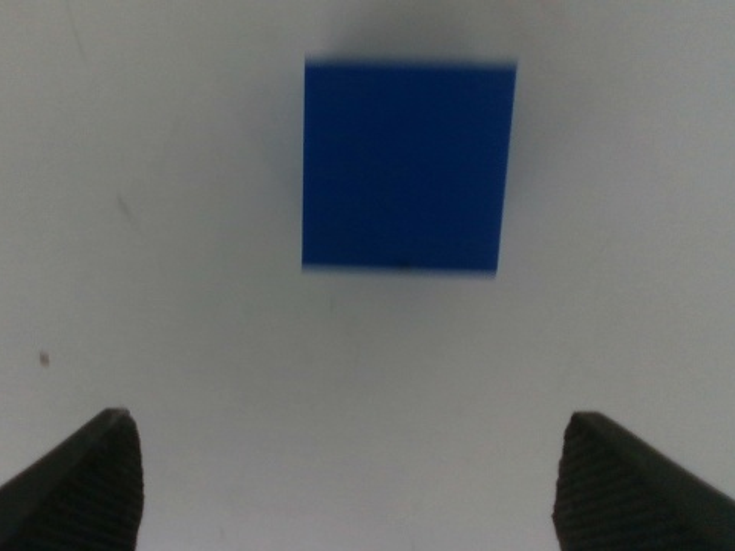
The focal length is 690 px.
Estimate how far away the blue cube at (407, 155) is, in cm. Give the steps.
Real span ≈ 4.9 cm
Edge pixels: (404, 267), (410, 64)
Apparent span = √((410 - 404)² + (267 - 64)²) = 203 px
Distance = focal length × real span / apparent span = 690 × 4.9 / 203 = 16.7 cm
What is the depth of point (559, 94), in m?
0.210
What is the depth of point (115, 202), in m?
0.228
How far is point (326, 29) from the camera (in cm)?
21.0
